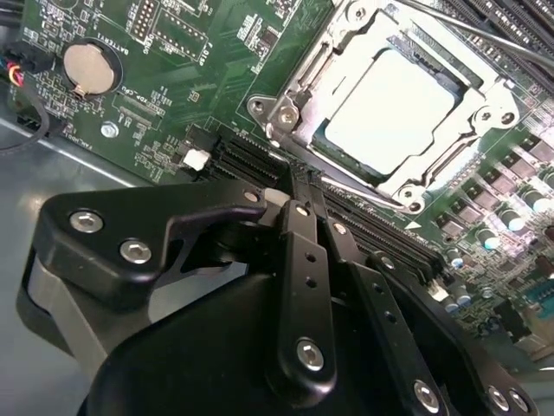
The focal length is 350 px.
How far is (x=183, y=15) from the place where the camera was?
0.131 metres

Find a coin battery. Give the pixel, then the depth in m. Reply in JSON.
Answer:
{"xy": [89, 68], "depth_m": 0.137}

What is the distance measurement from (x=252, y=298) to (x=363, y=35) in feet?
0.343

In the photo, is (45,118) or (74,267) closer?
(74,267)

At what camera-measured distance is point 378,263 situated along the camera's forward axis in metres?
0.114

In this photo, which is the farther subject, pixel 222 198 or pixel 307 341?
pixel 222 198

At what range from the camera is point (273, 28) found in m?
0.132

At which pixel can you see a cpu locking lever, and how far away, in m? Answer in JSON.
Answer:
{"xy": [472, 29], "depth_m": 0.129}

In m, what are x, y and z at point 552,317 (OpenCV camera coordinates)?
(0.163, 0.065, 0.200)

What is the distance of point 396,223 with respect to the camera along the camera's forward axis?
0.182 metres

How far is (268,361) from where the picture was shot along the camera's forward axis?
63 mm

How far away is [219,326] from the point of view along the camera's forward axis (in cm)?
6.8

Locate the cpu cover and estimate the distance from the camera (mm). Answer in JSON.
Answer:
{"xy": [325, 61], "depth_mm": 133}

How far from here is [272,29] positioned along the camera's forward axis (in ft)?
0.436

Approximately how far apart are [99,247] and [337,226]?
0.274ft

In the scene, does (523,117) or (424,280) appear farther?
(424,280)

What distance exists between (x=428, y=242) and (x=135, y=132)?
0.530 feet

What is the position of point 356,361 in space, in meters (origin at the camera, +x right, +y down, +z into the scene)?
(0.018, 0.034, 0.074)

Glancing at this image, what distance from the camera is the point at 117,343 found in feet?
0.205

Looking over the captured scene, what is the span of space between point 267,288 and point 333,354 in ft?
0.078
